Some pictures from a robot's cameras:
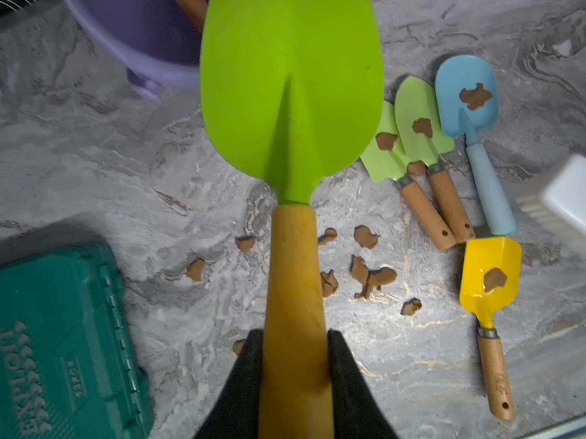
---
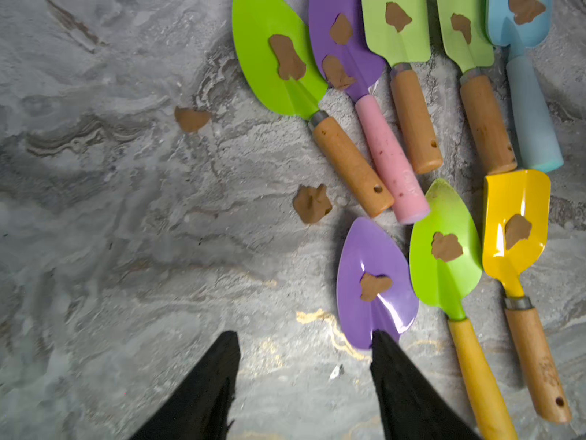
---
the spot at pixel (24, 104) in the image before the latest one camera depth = 336 mm
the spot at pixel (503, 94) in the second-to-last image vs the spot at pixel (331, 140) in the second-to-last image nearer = The spot at pixel (331, 140) in the second-to-last image
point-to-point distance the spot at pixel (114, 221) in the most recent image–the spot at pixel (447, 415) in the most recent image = 218 mm
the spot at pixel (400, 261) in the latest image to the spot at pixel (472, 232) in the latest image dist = 73 mm
